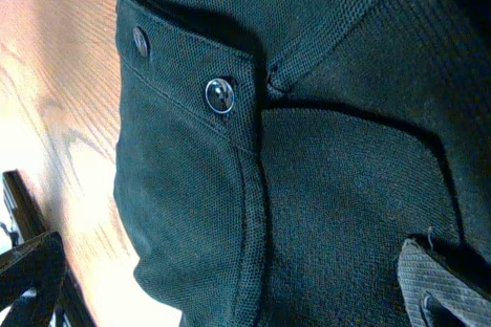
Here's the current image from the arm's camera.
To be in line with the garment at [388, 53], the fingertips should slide 3.4cm to the right.
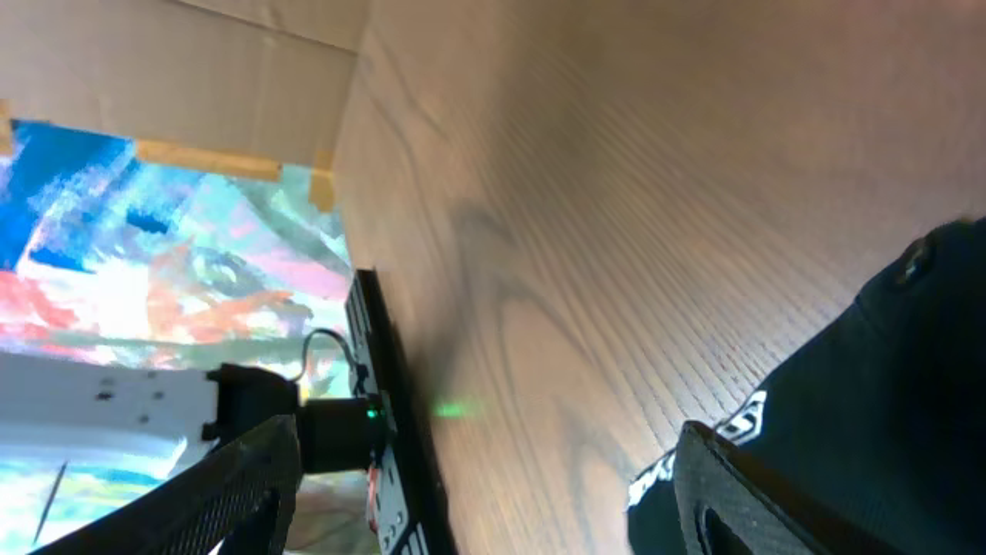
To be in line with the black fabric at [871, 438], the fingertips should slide 8.8cm to the right.
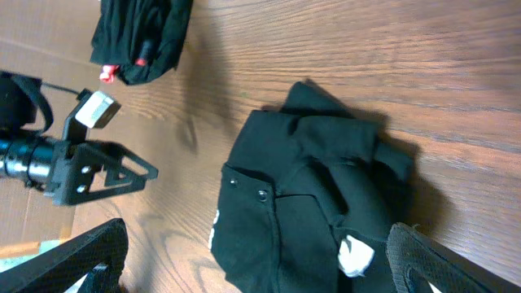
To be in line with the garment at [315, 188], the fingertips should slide 5.2cm to the right.
